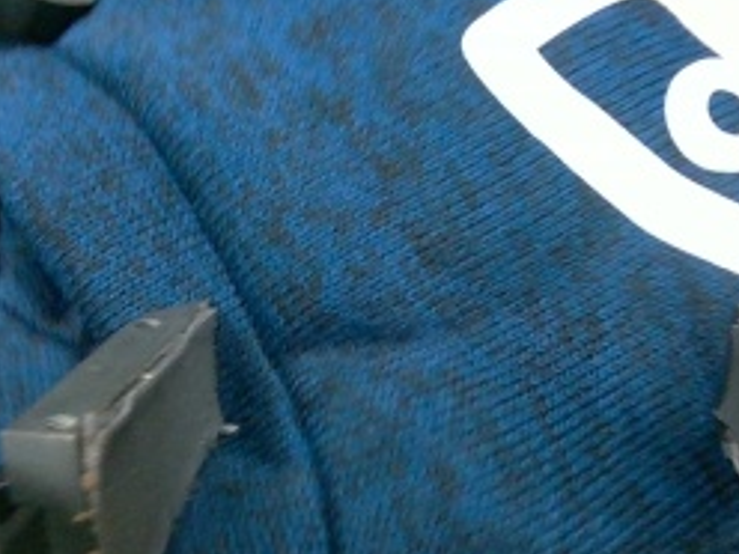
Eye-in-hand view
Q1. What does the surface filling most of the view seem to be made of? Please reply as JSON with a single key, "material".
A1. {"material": "knitted fabric"}

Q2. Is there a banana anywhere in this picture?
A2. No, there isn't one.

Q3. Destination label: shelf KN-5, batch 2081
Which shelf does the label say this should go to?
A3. The label says it should go to shelf KN-5.

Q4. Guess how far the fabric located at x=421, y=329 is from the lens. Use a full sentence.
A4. Looking through the camera, the fabric located at x=421, y=329 is about 95 mm away.

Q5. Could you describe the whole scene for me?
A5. A close-up view shows blue knitted fabric with darker mottled flecks and a few soft folds. Part of a bold white printed design is visible at the upper right. Worn grey gripper fingers poke in from the lower left and the right edge.

